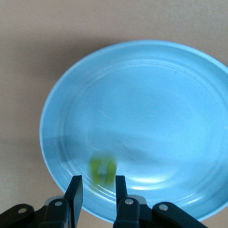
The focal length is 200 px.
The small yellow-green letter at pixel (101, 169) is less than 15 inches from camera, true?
Yes
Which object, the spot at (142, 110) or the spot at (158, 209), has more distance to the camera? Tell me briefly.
The spot at (142, 110) sits farther back.
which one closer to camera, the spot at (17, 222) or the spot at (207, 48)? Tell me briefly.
The nearer one is the spot at (17, 222).
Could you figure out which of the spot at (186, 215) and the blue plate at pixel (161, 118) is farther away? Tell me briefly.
The blue plate at pixel (161, 118), it's more distant.
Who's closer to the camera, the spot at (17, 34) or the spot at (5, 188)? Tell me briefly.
the spot at (17, 34)
